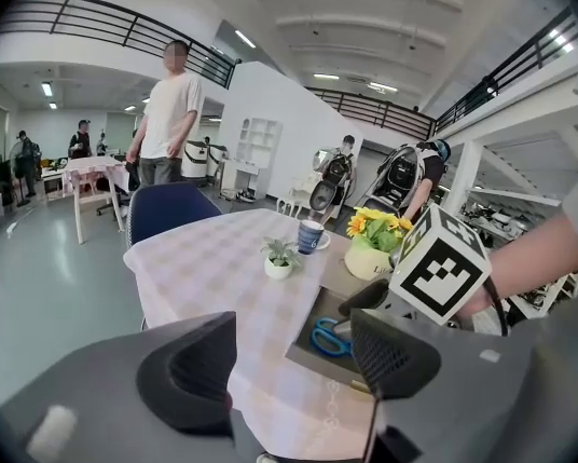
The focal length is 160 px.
<question>Locate any table and estimate the distance from the camera (m). If something is missing from the image, reply "None".</question>
<answer>220,266, 0.3 metres</answer>
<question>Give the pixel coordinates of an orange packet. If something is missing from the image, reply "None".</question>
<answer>None</answer>
